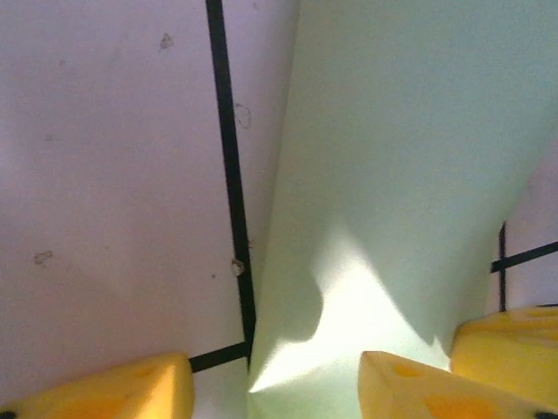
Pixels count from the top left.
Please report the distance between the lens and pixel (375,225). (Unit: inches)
approx. 4.5 inches
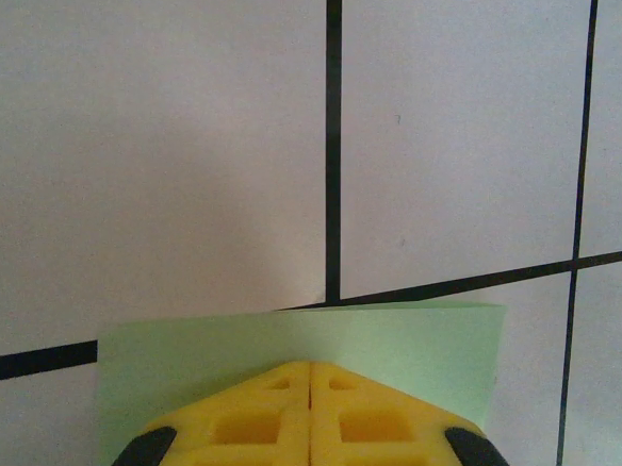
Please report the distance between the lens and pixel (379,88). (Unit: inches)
approx. 3.8 inches
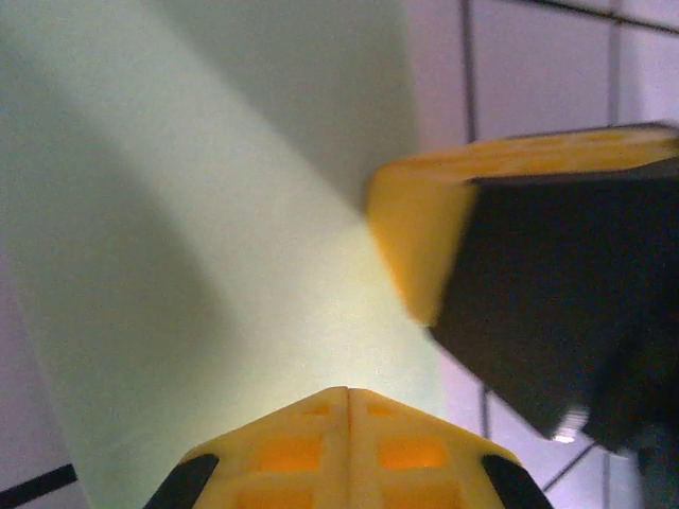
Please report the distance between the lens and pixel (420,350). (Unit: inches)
approx. 5.1 inches
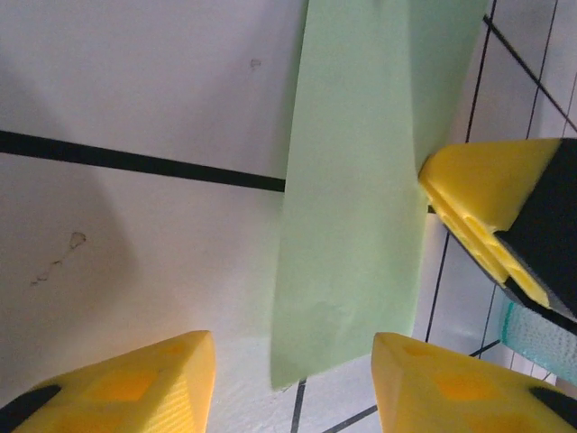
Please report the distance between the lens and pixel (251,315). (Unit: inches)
approx. 4.3 inches
